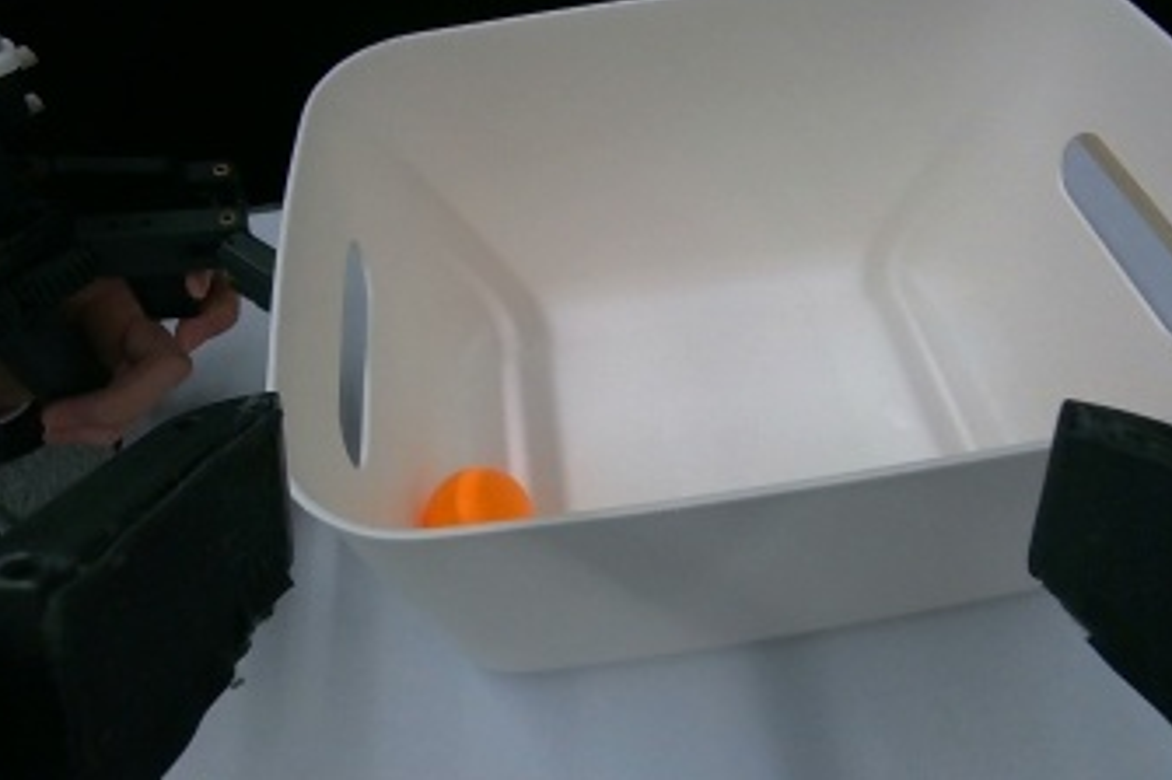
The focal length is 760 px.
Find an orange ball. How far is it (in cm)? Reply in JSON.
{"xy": [477, 494], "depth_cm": 26.2}
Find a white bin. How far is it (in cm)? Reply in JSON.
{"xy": [704, 278], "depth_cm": 35.9}
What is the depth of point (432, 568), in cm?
16.5
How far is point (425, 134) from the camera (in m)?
0.27
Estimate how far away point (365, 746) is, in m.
0.26
